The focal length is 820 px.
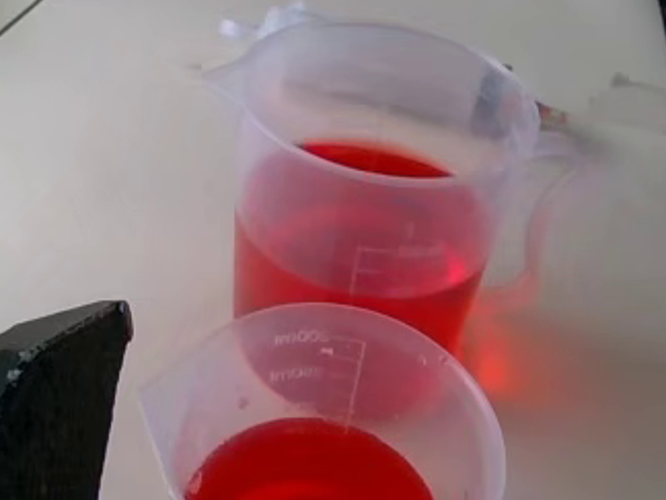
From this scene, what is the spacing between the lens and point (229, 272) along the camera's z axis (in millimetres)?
319

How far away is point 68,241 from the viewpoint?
319mm

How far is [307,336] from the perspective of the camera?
19.5cm

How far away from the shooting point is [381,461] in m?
0.206

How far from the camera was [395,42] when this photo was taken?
271mm

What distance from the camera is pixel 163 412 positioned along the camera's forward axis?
0.563ft

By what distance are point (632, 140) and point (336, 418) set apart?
0.972 ft

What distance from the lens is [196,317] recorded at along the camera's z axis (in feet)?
0.980

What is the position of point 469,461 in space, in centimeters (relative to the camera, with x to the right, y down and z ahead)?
(3.1, 4.7, 18.0)

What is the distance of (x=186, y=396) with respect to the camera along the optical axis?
181 millimetres

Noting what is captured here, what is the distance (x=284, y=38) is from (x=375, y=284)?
8.4cm

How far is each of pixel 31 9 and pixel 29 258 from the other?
0.211 meters

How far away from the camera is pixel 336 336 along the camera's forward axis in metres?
0.195

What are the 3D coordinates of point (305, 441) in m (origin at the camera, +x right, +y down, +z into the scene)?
(-0.007, 0.049, 0.208)

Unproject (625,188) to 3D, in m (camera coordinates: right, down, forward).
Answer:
(0.144, -0.030, 0.398)

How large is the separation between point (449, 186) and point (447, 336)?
0.064 metres

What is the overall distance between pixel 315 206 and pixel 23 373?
0.150 m
